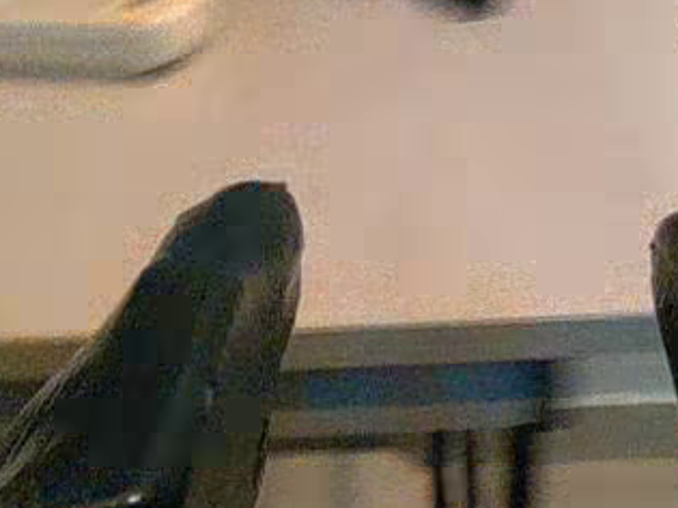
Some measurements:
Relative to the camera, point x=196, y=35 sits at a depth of 290 mm.
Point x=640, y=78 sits 272 mm from the camera.
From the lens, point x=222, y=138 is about 254 mm away.
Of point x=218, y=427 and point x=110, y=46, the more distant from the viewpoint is point x=110, y=46.
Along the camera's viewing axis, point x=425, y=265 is 204 mm out.
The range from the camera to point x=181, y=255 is 81 mm.
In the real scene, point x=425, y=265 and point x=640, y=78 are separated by 119 mm, point to point.
